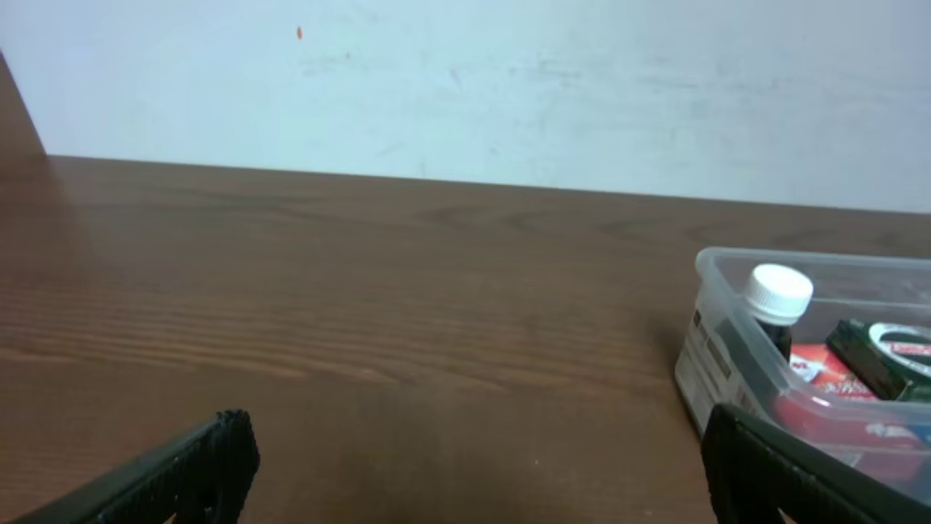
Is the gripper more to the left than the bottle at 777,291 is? Yes.
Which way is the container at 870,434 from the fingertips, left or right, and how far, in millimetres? Right 183 millimetres.
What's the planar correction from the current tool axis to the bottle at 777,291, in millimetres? Right 161 millimetres / down 48 millimetres.
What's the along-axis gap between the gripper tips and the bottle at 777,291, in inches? 5.6 inches.
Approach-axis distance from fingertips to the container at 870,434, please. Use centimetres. 8.6 centimetres.
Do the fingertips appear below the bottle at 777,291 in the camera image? Yes.
